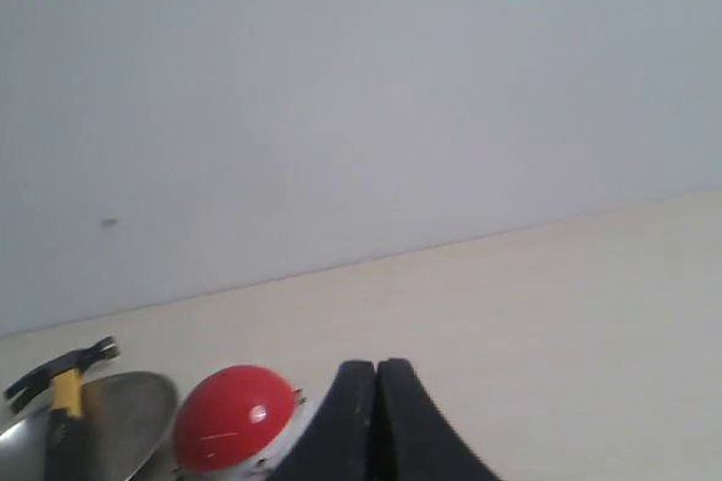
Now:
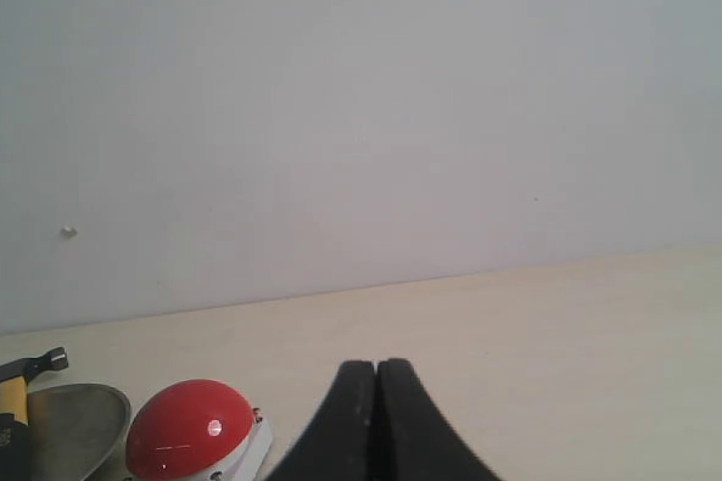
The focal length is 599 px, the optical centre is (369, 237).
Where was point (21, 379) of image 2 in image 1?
[73, 371]
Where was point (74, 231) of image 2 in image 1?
[115, 220]
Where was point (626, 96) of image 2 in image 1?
[674, 27]
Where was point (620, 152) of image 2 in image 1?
[670, 90]
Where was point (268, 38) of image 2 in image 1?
[281, 4]
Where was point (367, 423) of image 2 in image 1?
on the gripper
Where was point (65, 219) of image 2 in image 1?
[101, 210]
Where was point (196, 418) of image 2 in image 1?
[239, 405]
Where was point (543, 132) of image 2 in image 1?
[583, 75]
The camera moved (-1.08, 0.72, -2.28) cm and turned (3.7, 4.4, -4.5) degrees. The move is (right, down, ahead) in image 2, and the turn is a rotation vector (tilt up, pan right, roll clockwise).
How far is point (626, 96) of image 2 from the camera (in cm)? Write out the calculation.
Same point in image 1: (674, 27)
Lens distortion: small
Without the rotation = (674, 27) rotated by (-3.7, -4.4, 4.5) degrees = (626, 97)
Shift in y = 97 - 96 = 1 px, too small to triangulate
Depth ≈ 60.5 cm
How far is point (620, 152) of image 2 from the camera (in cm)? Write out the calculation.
Same point in image 1: (670, 90)
Lens distortion: small
Without the rotation = (670, 90) rotated by (-3.7, -4.4, 4.5) degrees = (620, 156)
Shift in y = 156 - 152 = 4 px, too small to triangulate
Depth ≈ 62.8 cm
